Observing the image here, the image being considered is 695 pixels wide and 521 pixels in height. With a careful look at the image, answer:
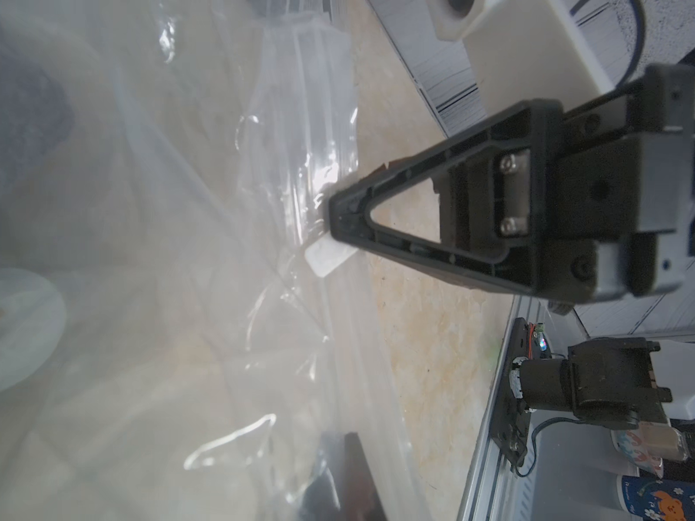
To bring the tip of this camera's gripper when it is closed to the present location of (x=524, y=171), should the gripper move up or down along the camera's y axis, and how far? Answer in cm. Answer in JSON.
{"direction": "up", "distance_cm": 8.3}

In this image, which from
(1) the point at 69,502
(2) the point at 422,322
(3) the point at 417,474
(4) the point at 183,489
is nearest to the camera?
(1) the point at 69,502

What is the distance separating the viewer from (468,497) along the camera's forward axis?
1.045ft

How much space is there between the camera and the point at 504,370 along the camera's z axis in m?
0.428

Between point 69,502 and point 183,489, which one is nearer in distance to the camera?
point 69,502

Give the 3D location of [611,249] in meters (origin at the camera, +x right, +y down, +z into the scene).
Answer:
(0.082, -0.003, 0.098)

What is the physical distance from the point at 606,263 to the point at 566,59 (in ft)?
0.257

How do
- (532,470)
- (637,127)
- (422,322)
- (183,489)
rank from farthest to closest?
(532,470) > (422,322) > (183,489) > (637,127)

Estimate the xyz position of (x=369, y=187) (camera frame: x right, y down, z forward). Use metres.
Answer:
(0.008, -0.027, 0.118)

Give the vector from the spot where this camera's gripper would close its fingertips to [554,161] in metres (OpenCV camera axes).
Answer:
(0.081, -0.087, 0.019)

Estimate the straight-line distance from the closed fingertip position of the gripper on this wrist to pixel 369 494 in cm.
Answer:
19.6

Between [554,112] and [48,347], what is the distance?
237 millimetres

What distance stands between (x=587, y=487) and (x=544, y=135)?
64.7cm

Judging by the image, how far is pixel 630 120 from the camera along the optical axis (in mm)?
98

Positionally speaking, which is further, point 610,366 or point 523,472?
point 523,472

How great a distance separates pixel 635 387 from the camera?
1.029 feet

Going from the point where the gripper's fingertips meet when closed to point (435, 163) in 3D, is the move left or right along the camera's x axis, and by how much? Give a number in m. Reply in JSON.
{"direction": "right", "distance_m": 0.040}

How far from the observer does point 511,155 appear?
0.114 meters

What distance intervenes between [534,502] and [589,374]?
0.187 metres

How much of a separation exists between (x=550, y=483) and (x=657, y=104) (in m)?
0.520

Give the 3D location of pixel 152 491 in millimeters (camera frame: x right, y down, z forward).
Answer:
(-106, 117, 146)

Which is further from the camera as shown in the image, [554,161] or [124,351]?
[124,351]

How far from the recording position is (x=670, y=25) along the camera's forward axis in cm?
40.1

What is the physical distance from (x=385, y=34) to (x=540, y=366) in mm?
495

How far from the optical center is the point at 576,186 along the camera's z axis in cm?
10.6

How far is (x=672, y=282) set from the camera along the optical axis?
96 mm

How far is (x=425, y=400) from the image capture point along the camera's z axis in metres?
0.316
